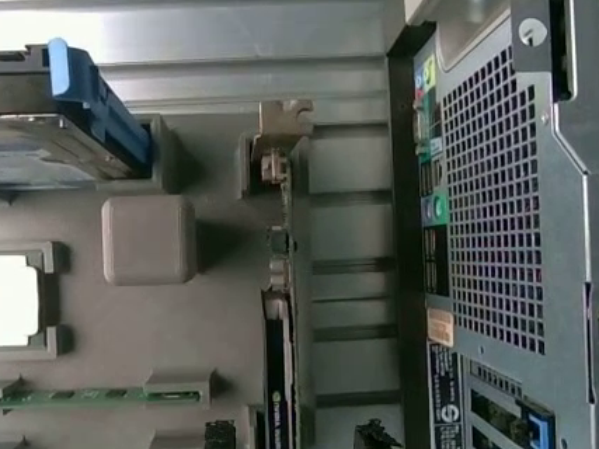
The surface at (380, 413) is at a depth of 324 mm.
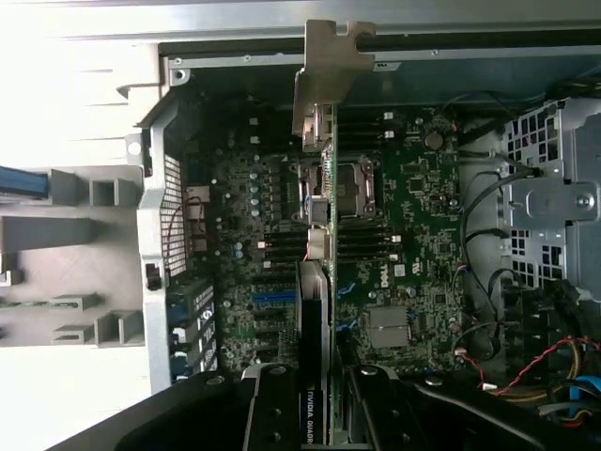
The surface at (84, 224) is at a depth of 419 mm.
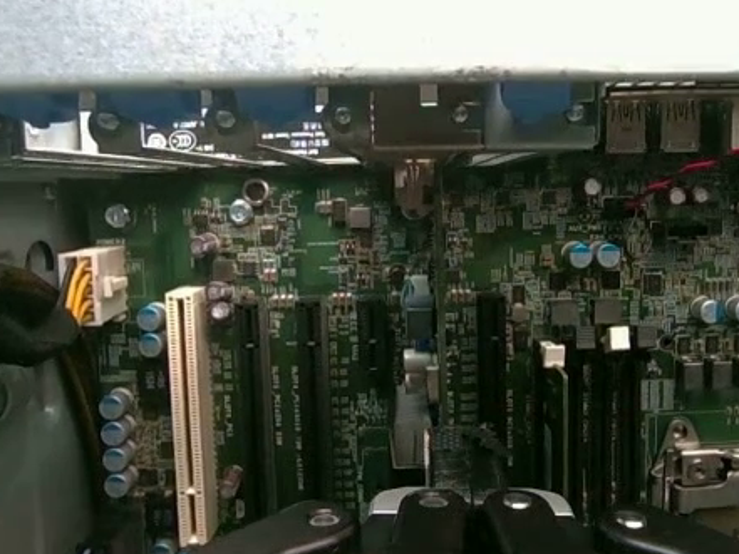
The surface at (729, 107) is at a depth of 189 mm.
